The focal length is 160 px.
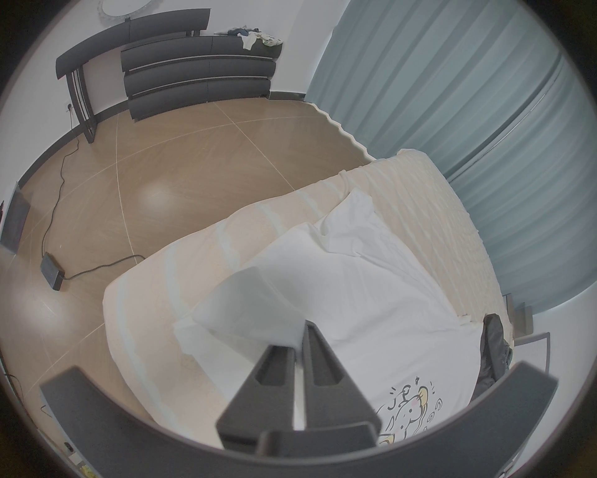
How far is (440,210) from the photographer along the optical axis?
493 mm

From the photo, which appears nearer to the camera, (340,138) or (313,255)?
(313,255)

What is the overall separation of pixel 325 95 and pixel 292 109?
409 mm

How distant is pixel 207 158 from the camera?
751 mm

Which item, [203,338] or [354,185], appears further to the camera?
[354,185]

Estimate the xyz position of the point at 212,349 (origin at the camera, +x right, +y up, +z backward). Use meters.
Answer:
(-0.081, -0.105, -0.123)

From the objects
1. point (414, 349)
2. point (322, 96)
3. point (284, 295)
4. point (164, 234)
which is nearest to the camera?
point (284, 295)

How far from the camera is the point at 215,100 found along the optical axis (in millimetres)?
996

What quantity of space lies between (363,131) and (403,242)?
4.814 ft

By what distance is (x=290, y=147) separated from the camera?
100.6 centimetres

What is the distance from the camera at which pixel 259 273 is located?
0.595 feet

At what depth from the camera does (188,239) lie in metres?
0.19

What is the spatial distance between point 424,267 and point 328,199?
0.921ft

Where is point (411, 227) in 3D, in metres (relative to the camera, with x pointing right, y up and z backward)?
(0.293, 0.030, -0.362)

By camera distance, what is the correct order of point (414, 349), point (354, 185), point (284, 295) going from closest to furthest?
point (284, 295)
point (414, 349)
point (354, 185)

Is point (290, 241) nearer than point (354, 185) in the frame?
Yes

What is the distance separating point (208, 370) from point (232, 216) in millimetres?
194

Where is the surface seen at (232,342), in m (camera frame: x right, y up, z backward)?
(-0.061, -0.096, -0.127)

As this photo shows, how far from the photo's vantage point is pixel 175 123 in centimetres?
78.1

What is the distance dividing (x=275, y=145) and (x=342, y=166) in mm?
504

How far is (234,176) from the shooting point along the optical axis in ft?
2.49

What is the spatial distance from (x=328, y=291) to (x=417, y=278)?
0.742 ft

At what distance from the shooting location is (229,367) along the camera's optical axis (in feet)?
0.38
